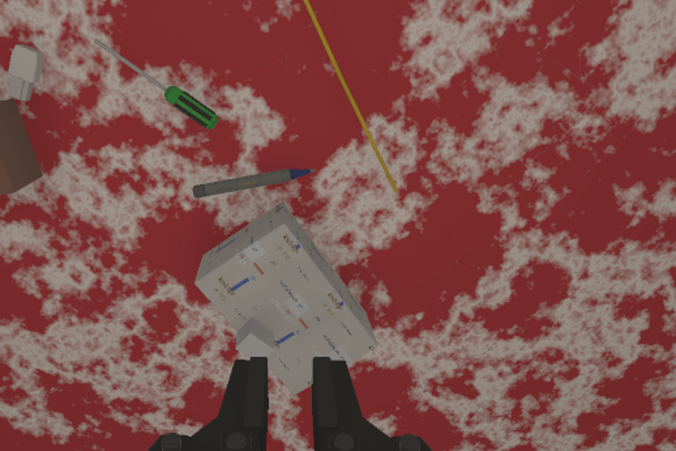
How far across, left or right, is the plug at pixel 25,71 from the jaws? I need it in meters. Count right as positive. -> -0.185
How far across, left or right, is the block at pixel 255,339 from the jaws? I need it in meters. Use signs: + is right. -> -0.025
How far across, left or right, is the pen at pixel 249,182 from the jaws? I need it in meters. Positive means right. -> -0.031
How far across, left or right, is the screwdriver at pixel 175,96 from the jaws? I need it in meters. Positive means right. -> -0.082
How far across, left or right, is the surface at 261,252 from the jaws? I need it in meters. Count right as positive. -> -0.021
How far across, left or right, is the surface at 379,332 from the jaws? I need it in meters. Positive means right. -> 0.082
